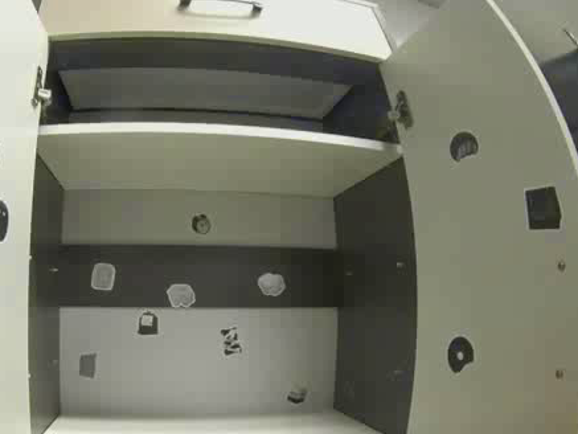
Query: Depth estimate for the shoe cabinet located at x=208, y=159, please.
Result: about 608 mm
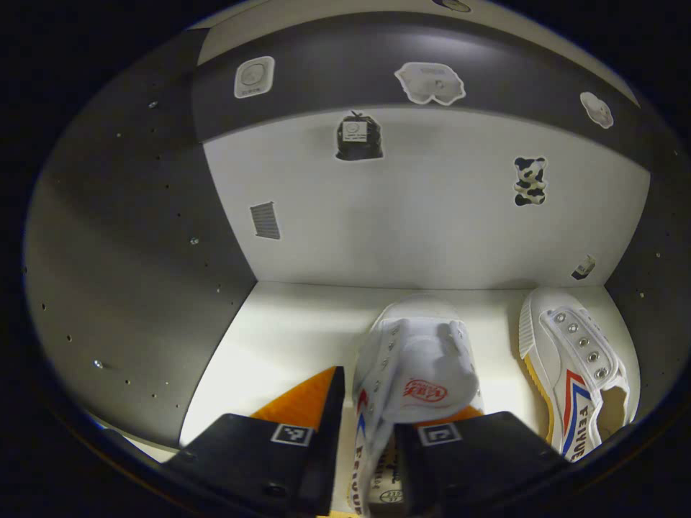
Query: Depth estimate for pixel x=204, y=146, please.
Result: about 171 mm
